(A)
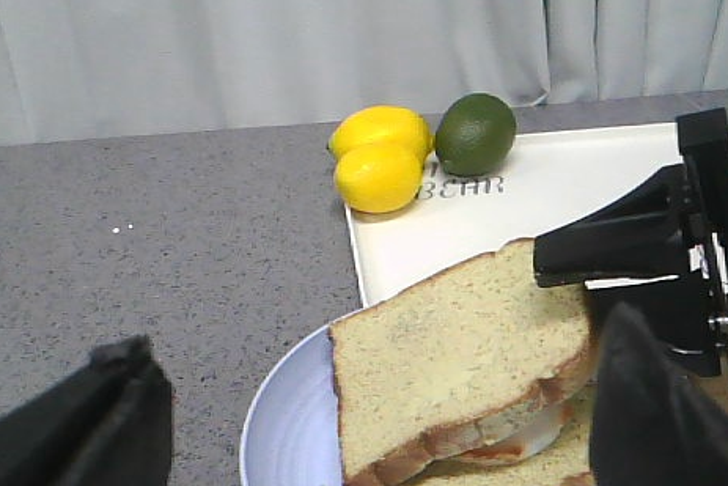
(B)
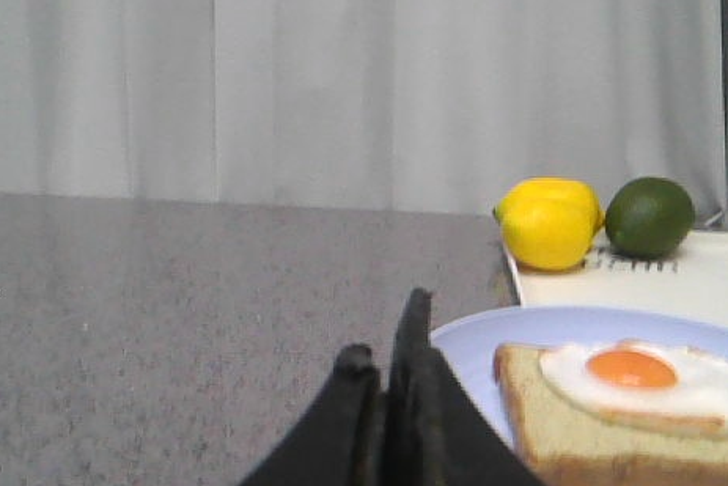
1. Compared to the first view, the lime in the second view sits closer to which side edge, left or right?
right
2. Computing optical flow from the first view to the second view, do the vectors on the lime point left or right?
right
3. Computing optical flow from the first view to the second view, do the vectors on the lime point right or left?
right
